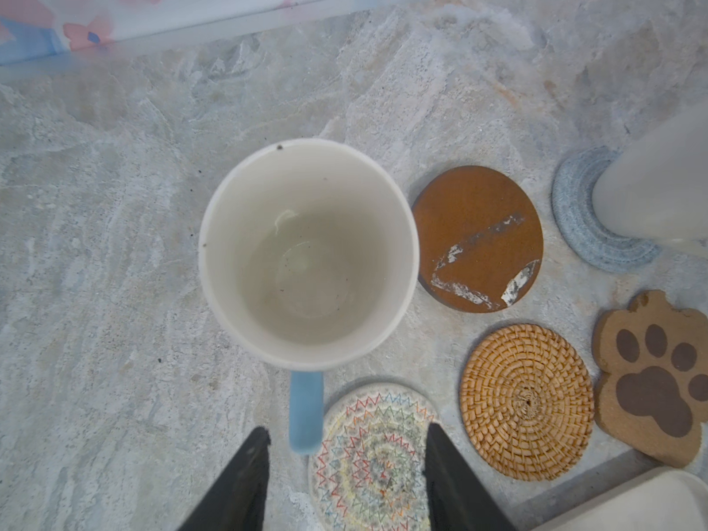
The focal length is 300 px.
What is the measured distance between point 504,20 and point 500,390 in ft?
1.00

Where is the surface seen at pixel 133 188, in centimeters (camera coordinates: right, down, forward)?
(-16.4, -5.3, 21.6)

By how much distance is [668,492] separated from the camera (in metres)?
0.23

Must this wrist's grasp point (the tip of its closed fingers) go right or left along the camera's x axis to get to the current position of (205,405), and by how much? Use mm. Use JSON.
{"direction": "left", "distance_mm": 99}

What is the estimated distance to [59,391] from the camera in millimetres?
190

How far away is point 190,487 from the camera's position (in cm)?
19.3

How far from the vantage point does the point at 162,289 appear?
20.9 centimetres

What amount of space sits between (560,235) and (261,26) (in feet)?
0.99

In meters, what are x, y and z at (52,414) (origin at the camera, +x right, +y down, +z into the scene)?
(-0.202, 0.093, 0.187)

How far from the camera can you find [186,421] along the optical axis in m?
0.20

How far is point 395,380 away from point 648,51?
14.82 inches

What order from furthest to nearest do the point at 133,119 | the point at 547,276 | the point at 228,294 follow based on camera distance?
the point at 547,276, the point at 133,119, the point at 228,294

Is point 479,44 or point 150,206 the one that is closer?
point 150,206

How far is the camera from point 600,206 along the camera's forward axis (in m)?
0.25

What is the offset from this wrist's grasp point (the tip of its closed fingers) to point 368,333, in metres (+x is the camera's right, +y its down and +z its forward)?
(0.010, -0.028, 0.022)

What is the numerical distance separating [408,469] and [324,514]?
6.4cm

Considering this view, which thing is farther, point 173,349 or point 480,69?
point 480,69

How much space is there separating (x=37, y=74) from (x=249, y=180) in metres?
0.25

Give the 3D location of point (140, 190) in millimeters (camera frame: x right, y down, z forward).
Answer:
(-159, -52, 216)

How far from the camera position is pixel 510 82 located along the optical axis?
0.28m

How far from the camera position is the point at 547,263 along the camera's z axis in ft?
0.83

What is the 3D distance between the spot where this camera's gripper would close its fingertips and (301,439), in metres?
0.03

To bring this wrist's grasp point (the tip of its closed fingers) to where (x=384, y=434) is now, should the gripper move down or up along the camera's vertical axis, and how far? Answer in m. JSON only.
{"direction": "down", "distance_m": 0.059}

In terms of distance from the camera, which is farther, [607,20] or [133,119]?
[607,20]

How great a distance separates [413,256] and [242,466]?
3.32 inches

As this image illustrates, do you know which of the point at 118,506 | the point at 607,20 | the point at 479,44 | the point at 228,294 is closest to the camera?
the point at 228,294

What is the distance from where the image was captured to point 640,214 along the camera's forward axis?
223 mm
